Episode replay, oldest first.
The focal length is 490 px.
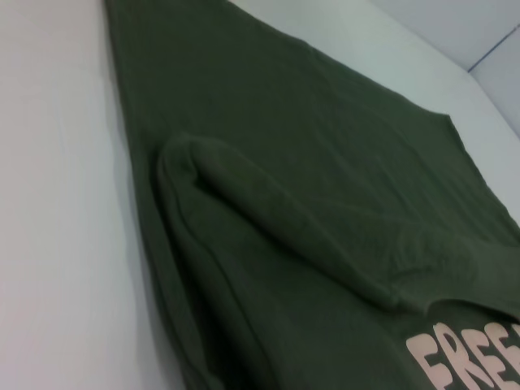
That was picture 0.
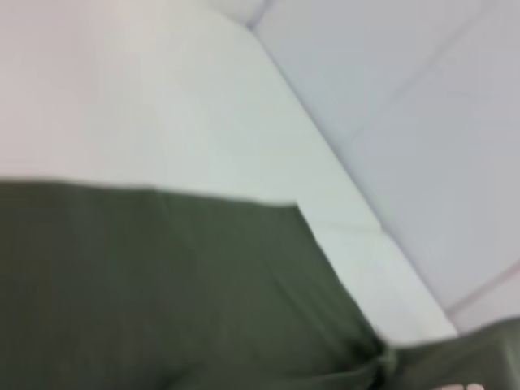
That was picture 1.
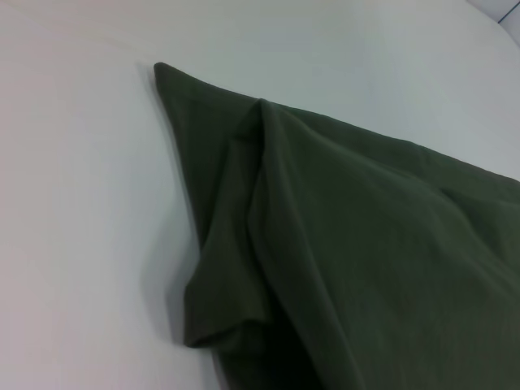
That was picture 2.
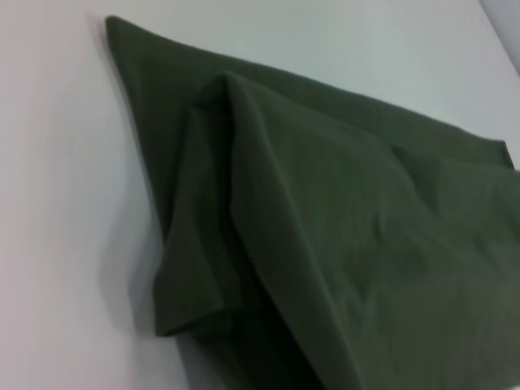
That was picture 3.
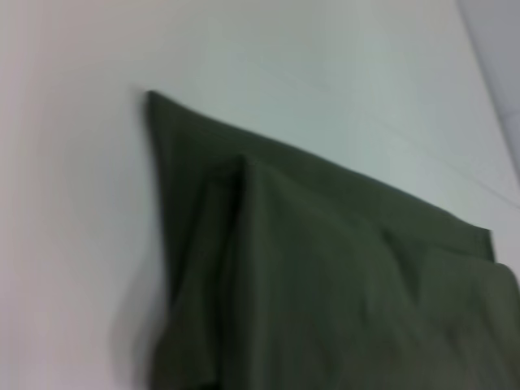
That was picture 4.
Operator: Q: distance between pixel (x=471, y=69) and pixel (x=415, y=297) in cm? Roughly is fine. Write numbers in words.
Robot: sixty-four centimetres
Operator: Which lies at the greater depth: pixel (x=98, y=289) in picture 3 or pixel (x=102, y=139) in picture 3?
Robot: pixel (x=102, y=139) in picture 3
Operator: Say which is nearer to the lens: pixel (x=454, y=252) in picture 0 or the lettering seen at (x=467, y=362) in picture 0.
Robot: the lettering seen at (x=467, y=362) in picture 0
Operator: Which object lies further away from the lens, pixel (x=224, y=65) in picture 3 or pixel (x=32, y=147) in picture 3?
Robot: pixel (x=224, y=65) in picture 3
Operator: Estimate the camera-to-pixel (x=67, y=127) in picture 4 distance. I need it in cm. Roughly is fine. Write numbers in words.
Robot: twenty-five centimetres
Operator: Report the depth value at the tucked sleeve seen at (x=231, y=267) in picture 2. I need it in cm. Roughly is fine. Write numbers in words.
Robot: twenty-three centimetres
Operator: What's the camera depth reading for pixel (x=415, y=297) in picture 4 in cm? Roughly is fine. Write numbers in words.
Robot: forty-three centimetres
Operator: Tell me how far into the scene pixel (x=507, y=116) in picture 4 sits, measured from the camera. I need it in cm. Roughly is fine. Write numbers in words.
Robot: ninety-two centimetres
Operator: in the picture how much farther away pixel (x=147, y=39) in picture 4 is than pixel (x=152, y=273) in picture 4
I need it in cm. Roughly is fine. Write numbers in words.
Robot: six centimetres
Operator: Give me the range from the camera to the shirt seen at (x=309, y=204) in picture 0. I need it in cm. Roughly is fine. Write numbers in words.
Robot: thirty-four centimetres
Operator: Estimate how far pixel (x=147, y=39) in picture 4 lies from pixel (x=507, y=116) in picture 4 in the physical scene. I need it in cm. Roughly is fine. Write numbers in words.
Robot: eighty centimetres
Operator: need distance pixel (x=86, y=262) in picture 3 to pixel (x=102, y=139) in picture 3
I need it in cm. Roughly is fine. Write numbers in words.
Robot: six centimetres
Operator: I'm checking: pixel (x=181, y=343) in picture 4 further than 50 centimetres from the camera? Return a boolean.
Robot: false
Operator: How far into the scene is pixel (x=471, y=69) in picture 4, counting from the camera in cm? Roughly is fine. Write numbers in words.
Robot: ninety-two centimetres
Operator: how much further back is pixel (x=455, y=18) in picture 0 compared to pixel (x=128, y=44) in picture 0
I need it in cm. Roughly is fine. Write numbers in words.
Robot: sixty-one centimetres
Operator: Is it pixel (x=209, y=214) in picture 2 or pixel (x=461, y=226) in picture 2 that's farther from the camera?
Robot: pixel (x=461, y=226) in picture 2
